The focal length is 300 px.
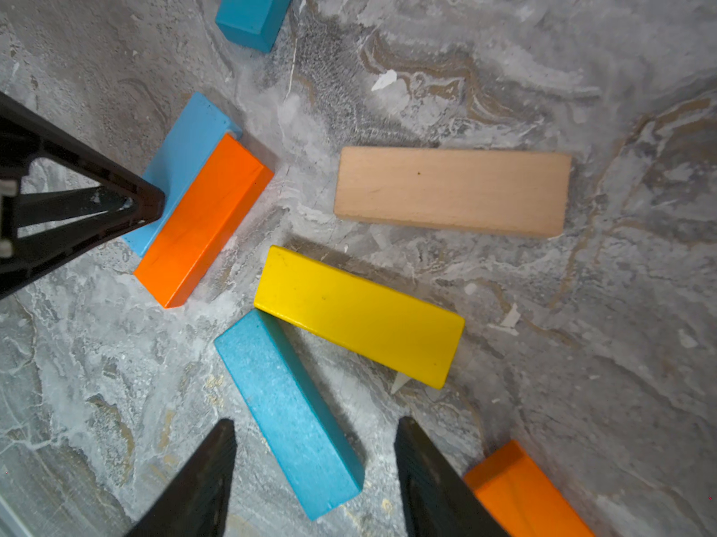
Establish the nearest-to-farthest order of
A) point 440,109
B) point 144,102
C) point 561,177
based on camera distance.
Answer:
point 561,177 → point 440,109 → point 144,102

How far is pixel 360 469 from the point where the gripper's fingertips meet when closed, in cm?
6.2

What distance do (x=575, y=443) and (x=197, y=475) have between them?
5.71 inches

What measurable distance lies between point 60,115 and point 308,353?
22.6 cm

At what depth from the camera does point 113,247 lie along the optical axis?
169 mm

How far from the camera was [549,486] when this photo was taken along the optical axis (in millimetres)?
126

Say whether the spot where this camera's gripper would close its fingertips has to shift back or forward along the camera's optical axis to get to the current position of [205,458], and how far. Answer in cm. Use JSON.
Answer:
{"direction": "back", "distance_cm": 2.3}

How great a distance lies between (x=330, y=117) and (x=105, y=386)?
20.0cm

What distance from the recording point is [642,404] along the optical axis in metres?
0.135

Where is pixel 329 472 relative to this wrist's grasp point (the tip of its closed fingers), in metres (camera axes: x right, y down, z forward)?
(-0.001, 0.036, 0.040)

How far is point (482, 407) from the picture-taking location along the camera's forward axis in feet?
0.465

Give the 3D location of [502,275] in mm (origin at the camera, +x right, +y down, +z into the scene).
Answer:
(62, 3, 142)

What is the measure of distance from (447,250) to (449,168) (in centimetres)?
3.5

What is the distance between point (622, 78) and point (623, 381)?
115 mm

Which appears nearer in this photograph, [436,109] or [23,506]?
[436,109]

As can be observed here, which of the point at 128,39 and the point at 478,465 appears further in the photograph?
the point at 128,39

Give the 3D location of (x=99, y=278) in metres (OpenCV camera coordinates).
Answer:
(-0.164, 0.006, 0.170)

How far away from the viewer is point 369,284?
135 mm

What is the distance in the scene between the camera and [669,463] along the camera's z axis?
0.133 m

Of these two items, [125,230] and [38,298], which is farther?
[38,298]

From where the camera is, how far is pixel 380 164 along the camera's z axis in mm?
136

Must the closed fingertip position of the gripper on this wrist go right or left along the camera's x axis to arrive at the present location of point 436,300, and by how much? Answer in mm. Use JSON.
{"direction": "right", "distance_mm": 47}

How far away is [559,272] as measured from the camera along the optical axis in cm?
14.0

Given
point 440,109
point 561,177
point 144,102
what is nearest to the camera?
point 561,177

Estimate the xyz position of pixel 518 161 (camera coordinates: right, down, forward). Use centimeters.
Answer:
(6.2, -4.0, 12.8)

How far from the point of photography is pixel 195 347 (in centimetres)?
16.0

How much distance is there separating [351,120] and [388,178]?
0.135ft
